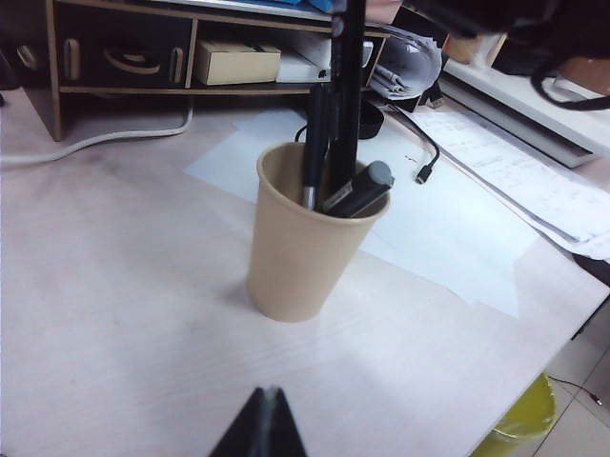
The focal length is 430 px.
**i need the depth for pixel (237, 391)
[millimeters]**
About 225 mm.

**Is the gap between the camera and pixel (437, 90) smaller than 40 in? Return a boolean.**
True

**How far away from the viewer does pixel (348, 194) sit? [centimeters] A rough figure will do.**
About 21 cm.

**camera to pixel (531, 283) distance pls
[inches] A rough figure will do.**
About 15 in.

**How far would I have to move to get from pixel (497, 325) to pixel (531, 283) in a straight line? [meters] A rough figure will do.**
About 0.08 m.

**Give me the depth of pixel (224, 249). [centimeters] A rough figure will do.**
About 30 cm.

